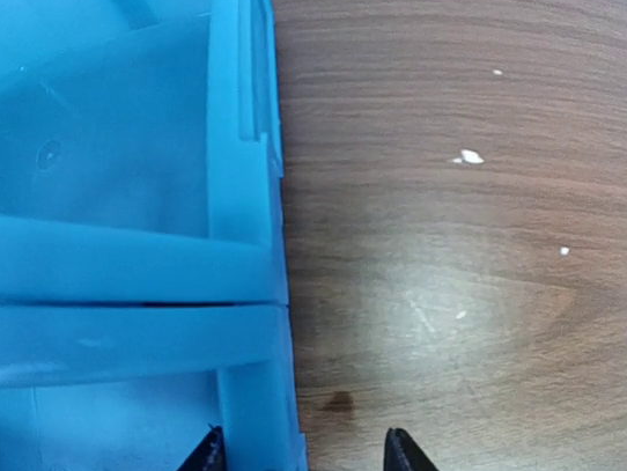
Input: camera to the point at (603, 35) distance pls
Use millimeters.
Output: 157 mm
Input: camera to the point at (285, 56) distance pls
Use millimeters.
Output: 160 mm
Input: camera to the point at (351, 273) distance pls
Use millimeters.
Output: 140 mm
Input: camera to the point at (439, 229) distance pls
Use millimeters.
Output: 141 mm
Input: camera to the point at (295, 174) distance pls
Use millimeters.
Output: 149 mm
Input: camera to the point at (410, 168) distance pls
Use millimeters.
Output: 147 mm
